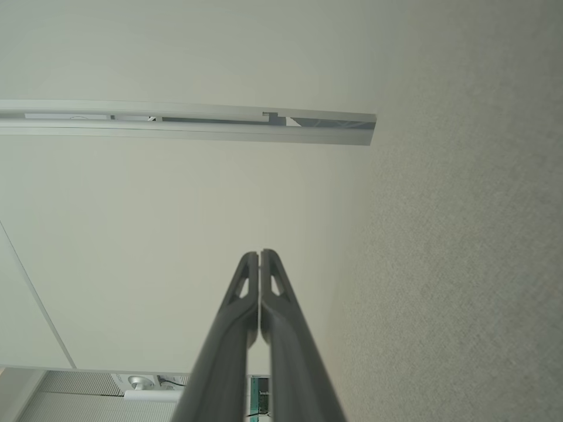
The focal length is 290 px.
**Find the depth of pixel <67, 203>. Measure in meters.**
0.715 m

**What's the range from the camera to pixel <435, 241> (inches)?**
8.7 in

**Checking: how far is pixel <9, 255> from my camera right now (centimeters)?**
76.8 cm

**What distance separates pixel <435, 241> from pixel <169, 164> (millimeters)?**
637 mm

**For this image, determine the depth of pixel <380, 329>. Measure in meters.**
0.290 m

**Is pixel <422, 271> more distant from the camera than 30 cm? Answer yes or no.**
No

